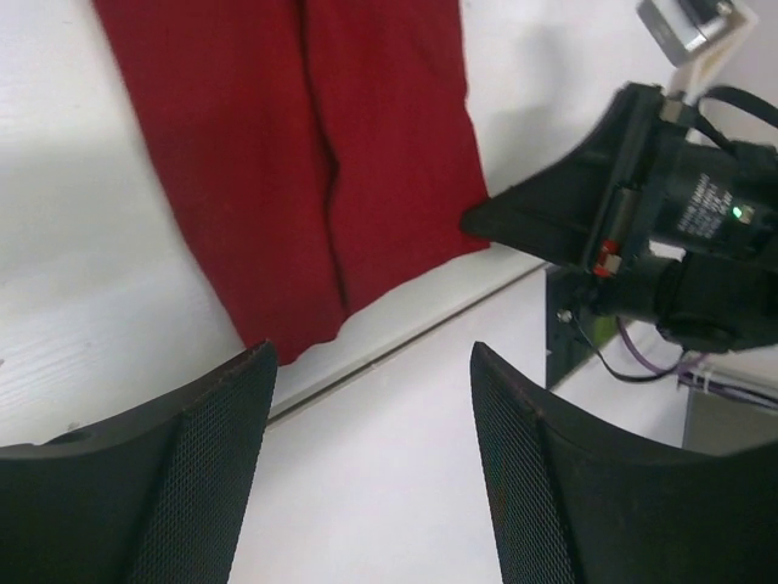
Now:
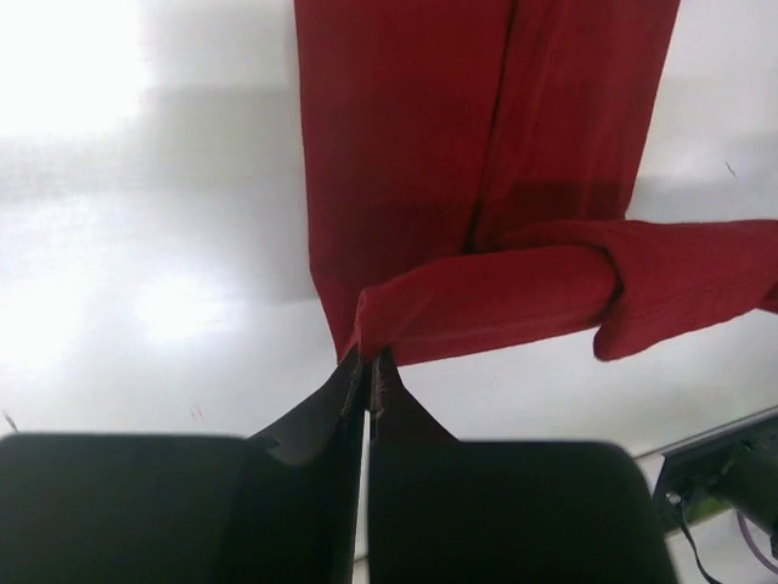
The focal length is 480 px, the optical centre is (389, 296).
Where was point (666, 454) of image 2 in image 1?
[547, 270]
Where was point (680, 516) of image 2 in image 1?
[577, 342]
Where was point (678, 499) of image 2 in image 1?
[570, 315]
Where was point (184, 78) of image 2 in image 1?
out of view
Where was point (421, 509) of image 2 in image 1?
on the gripper
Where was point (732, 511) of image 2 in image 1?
[619, 337]
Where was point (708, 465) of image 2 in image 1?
[585, 276]
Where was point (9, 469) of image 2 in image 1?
on the gripper
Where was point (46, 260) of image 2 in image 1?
out of view
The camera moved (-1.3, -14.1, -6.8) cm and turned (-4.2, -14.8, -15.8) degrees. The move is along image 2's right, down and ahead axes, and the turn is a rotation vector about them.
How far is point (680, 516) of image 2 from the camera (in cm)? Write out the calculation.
In image 1: (577, 342)
Lens distortion: small
Corrected for the turn = (577, 342) rotated by (4.2, 14.8, 15.8) degrees = (717, 386)
Parallax in y = 386 − 516 = -130 px
Pixels from centre = 386 − 296 = 90 px
Depth = (focal length × move down − pixels from centre × move ahead) ÷ parallax = (480 × (-14.1) − 90 × (-6.8)) ÷ (-130) = (-6768 − (-612)) ÷ (-130) = -6156 ÷ (-130) = 47.4 cm
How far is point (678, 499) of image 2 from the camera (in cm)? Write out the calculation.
In image 1: (570, 315)
Lens distortion: small
Corrected for the turn = (570, 315) rotated by (4.2, 14.8, 15.8) degrees = (718, 354)
Parallax in y = 354 − 499 = -145 px
Pixels from centre = 354 − 296 = 58 px
Depth = (focal length × move down − pixels from centre × move ahead) ÷ parallax = (480 × (-14.1) − 58 × (-6.8)) ÷ (-145) = (-6768 − (-394.4)) ÷ (-145) = -6373.6 ÷ (-145) = 44.0 cm
